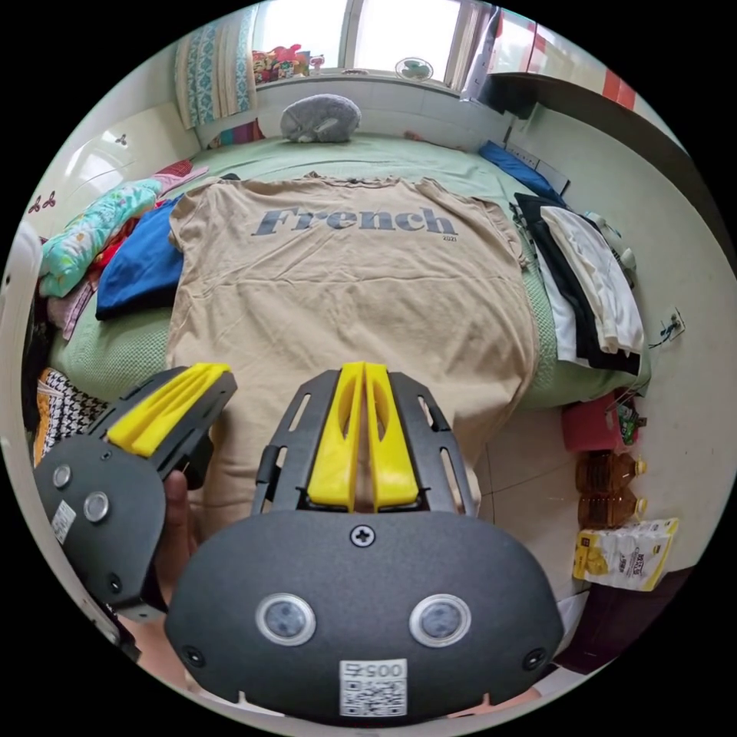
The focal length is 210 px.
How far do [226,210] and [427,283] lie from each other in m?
0.433

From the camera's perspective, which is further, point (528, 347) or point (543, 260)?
point (543, 260)

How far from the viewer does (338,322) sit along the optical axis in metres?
0.247

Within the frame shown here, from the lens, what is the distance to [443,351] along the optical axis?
0.821 feet

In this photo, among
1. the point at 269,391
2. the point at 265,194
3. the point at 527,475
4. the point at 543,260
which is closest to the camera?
the point at 269,391

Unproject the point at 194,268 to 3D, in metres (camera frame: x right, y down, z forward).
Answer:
(-0.285, -0.170, 0.254)

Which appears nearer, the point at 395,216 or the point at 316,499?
the point at 316,499

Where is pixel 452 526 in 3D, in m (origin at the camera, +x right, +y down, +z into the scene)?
(0.022, 0.040, 0.045)

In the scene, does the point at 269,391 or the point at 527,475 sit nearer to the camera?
the point at 269,391

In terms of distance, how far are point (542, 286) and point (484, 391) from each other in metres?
0.276

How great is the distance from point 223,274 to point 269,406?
23.7 centimetres

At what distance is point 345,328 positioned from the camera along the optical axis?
0.803 feet

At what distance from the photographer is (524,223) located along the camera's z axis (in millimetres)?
323

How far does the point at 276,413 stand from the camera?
0.196 m

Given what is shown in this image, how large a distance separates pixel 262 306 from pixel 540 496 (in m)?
1.101

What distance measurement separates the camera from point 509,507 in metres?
0.607

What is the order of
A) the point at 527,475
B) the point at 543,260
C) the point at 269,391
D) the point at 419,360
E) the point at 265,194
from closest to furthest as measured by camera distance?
the point at 269,391 < the point at 419,360 < the point at 543,260 < the point at 265,194 < the point at 527,475

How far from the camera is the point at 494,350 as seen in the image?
0.258 meters

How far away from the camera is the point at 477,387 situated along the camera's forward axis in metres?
0.246

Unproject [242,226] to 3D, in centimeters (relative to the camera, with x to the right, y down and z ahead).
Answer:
(-24.4, -27.9, 31.1)

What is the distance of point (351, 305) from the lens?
0.256 metres

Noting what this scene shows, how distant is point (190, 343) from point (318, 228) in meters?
0.278

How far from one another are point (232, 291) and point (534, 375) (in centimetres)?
46.9
